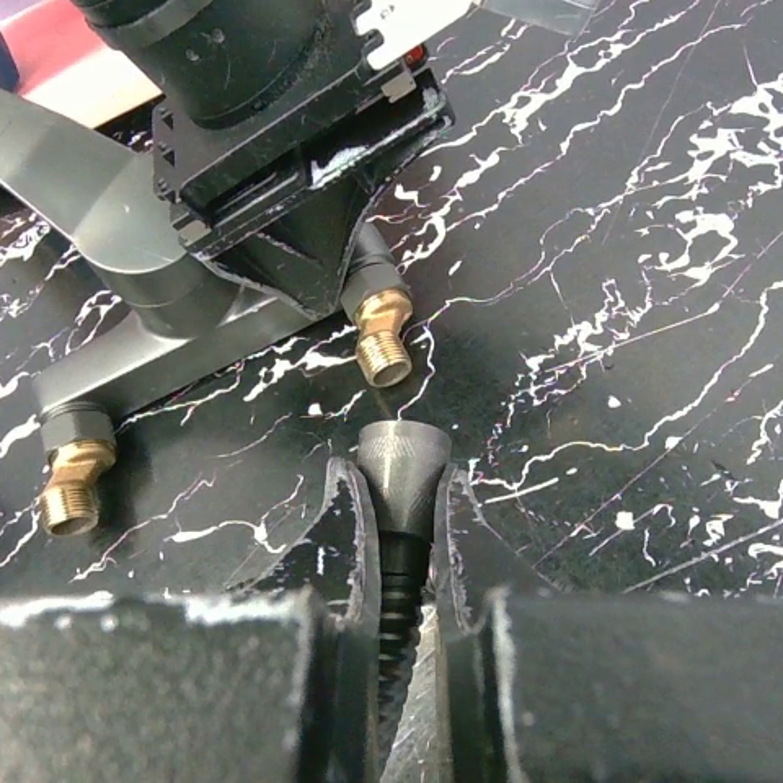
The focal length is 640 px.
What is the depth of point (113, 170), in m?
0.238
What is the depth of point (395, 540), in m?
0.133
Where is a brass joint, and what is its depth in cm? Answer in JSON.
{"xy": [79, 464], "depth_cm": 26.8}
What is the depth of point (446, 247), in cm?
31.4
